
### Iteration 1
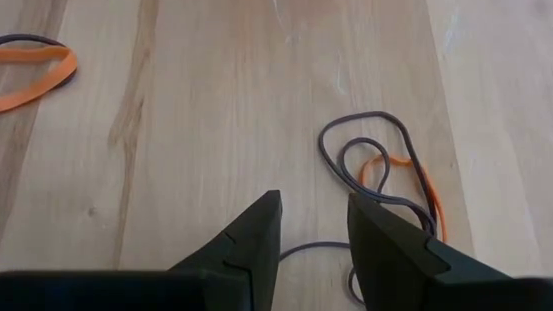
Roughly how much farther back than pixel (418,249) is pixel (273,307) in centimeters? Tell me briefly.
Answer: The gap is 8.5 centimetres.
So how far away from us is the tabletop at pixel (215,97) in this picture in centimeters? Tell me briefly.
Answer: Roughly 18.0 centimetres.
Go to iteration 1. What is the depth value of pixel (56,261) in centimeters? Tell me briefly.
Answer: Around 14.3 centimetres.

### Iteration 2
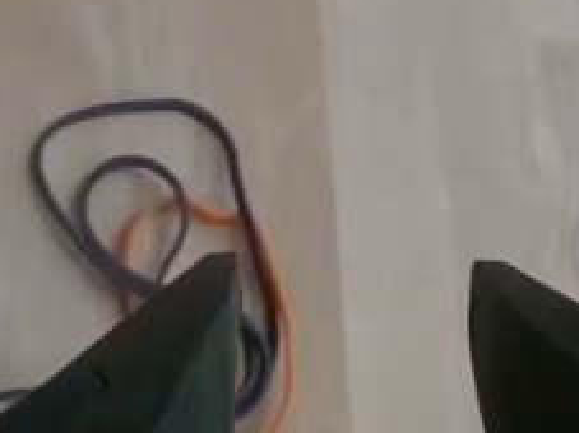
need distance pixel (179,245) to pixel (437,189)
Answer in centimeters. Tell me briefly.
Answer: Roughly 10.0 centimetres.
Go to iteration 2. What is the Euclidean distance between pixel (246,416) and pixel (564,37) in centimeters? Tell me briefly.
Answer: I'd say 21.8 centimetres.
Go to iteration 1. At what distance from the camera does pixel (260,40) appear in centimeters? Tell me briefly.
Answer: The camera is 19.8 centimetres from pixel (260,40).
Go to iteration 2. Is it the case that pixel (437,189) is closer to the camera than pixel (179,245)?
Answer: no
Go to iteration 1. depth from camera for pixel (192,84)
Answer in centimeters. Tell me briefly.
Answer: Estimated at 18.0 centimetres.
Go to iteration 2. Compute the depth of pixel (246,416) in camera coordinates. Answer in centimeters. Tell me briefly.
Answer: The depth is 21.3 centimetres.
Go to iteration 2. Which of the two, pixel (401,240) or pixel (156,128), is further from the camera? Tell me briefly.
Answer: I think pixel (401,240).
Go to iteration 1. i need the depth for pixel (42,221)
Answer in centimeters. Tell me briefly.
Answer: Around 14.6 centimetres.
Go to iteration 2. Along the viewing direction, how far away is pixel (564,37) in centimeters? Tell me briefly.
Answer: It's about 34.0 centimetres away.
